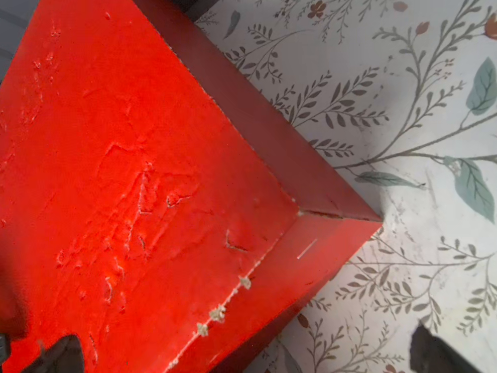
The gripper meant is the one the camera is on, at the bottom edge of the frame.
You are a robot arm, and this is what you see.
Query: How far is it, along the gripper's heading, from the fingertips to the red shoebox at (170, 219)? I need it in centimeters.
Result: 7.1 centimeters forward.
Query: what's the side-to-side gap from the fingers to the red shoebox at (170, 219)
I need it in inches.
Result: Estimate: 1.6 inches to the left.
